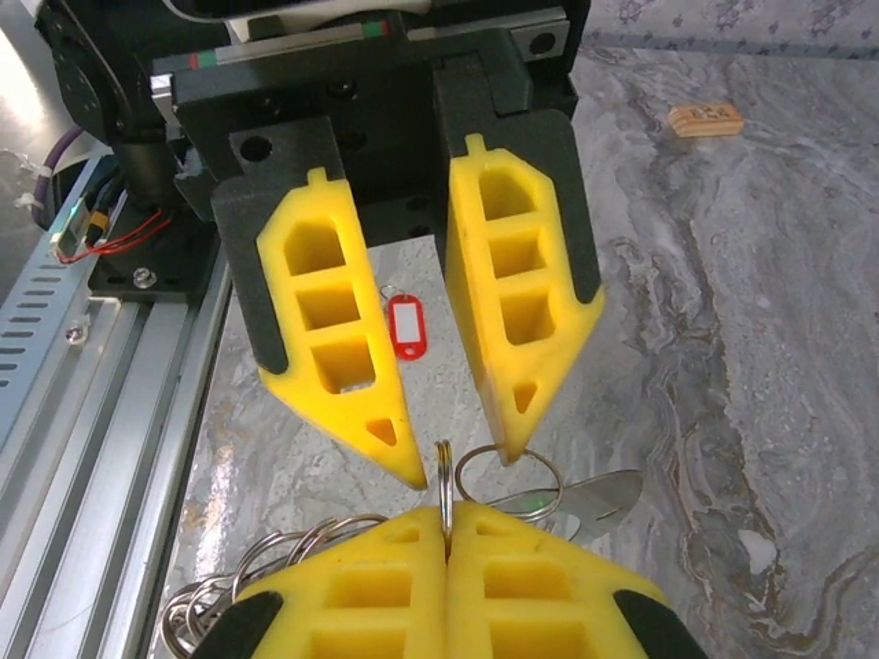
How far is the red tag from the end of the gripper fingers? Reply in plain English.
The red tag is 247 mm away.
